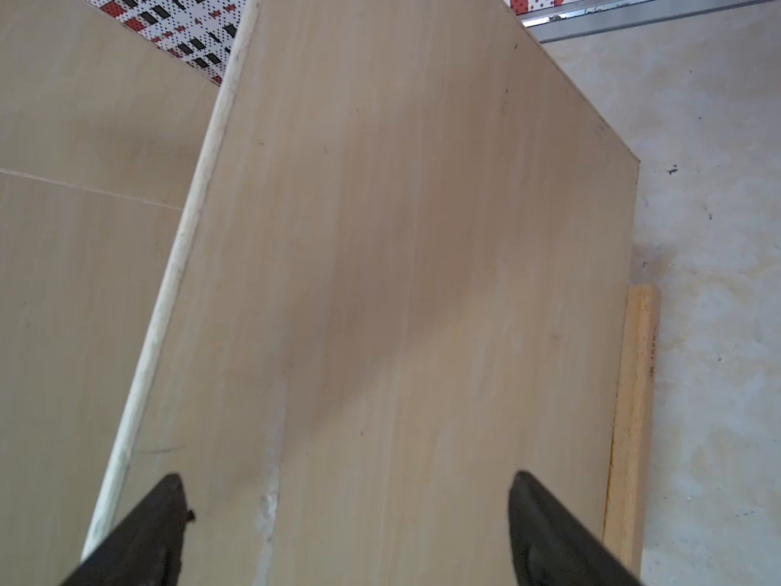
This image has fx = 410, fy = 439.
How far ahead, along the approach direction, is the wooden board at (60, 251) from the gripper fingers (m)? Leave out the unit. 0.177
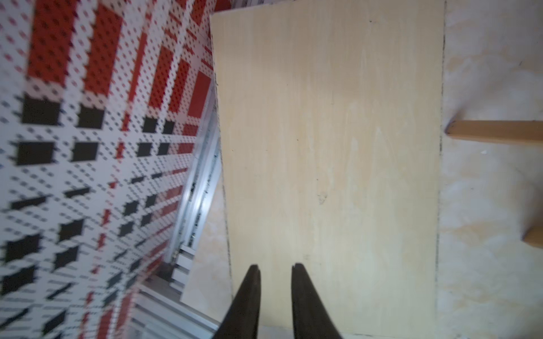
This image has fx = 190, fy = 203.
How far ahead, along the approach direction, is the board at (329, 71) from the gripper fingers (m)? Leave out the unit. 0.223
